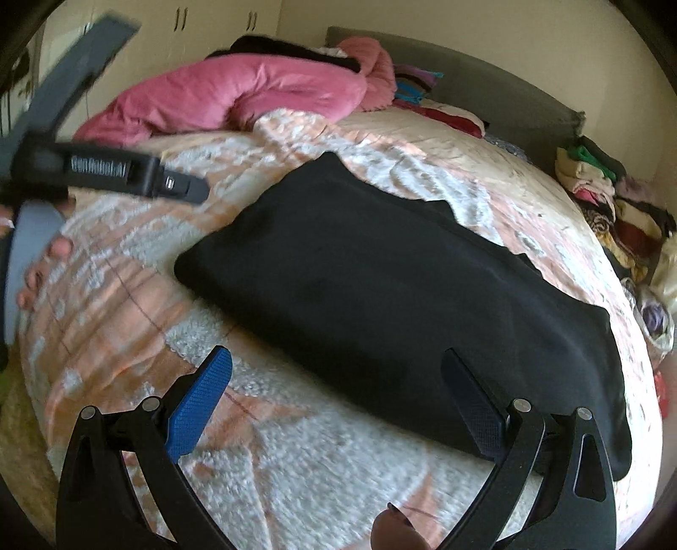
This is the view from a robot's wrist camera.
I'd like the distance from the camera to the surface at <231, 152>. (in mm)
343 millimeters.
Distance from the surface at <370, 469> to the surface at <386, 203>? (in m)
0.241 meters.
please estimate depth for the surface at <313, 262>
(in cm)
16.6 centimeters.
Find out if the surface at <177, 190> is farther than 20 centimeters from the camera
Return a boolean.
False
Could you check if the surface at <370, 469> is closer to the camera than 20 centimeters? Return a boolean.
True
